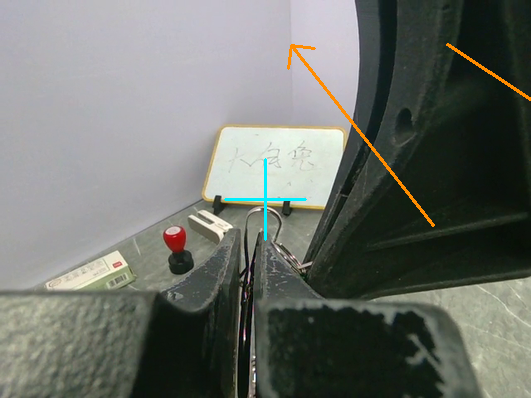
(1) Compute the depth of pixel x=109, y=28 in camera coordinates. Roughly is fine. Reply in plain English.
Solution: Roughly 53 centimeters from the viewpoint.
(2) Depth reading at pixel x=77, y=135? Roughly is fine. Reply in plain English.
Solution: Depth: 55 centimeters.
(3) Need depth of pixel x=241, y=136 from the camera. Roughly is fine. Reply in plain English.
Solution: Pixel x=241, y=136 sits about 76 centimeters away.
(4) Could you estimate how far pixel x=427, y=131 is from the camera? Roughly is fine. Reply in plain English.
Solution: It's roughly 8 centimeters from the lens.
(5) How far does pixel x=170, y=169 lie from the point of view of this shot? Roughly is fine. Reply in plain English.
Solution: The camera is 71 centimeters from pixel x=170, y=169.
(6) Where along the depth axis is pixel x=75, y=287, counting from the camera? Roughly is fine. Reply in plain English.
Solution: 47 centimeters or so.
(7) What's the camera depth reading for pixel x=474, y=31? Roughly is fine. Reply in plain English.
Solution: 7 centimeters from the camera.
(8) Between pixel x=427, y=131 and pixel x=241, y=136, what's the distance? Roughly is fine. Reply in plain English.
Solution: Around 71 centimeters, point to point.
